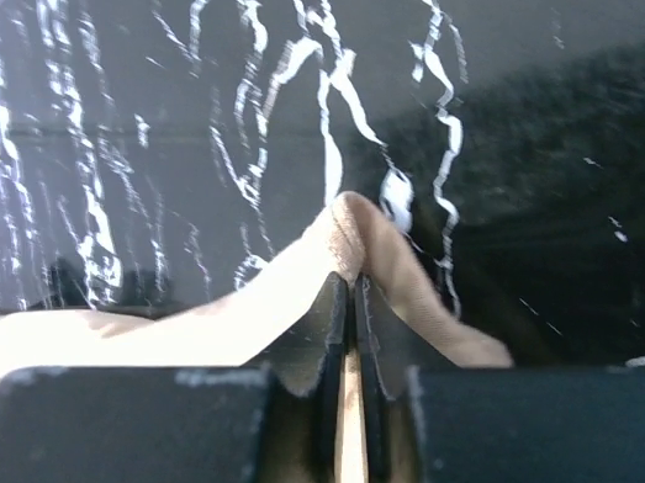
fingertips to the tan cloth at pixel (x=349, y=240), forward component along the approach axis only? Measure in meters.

about 0.014 meters

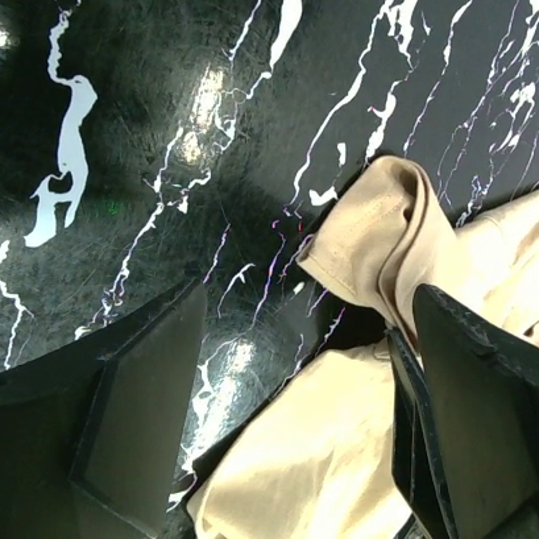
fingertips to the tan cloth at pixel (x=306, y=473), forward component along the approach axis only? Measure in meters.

about 0.010 meters

